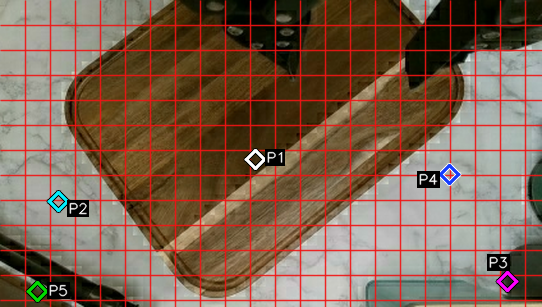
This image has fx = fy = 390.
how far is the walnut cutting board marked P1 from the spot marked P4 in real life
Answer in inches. 8.6 inches
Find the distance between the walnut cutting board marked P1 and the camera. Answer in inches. 17.5 inches
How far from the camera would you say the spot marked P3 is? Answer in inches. 16.9 inches
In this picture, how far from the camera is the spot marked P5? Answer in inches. 16.8 inches
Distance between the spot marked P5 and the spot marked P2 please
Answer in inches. 3.9 inches
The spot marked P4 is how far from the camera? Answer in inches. 17.6 inches
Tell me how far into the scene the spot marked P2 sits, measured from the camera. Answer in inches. 18.0 inches
